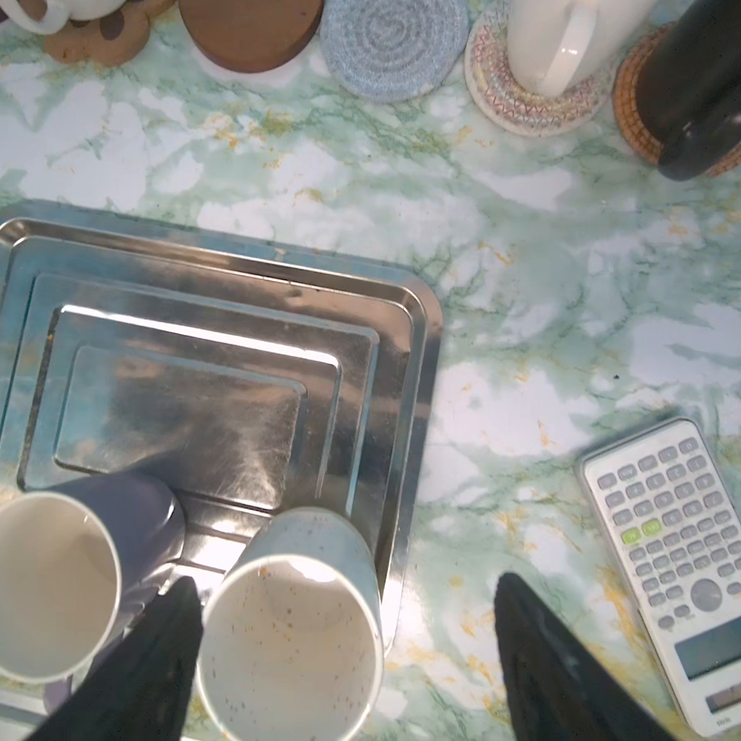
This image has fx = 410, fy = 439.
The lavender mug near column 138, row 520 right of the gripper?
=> no
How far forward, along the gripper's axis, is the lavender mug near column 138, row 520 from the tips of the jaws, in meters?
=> 0.11 meters more.
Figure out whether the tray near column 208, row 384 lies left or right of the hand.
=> Left, as far as I can tell.
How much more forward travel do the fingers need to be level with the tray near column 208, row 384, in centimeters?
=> Still 20 centimeters.
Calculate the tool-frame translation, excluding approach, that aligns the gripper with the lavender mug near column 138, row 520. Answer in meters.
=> You'd move 0.12 meters left and 0.10 meters down.
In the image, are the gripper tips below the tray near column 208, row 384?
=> Yes.
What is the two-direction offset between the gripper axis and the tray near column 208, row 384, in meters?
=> Move the gripper 0.09 meters left and 0.06 meters down.
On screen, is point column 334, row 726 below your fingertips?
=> Yes.
